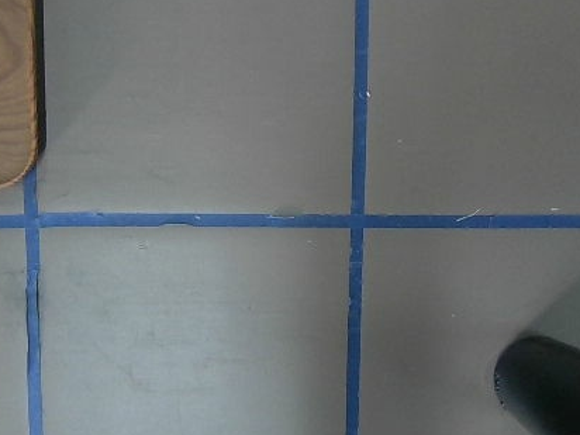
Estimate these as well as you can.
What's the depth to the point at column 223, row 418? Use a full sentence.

The z-distance from the camera to the point at column 223, row 418 is 48 cm.

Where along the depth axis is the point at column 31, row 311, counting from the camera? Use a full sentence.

From the lens, the point at column 31, row 311 is about 47 cm away.

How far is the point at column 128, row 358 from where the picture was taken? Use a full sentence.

The point at column 128, row 358 lies at roughly 48 cm from the camera.

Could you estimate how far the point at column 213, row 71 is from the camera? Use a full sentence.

By my estimate, the point at column 213, row 71 is 48 cm from the camera.

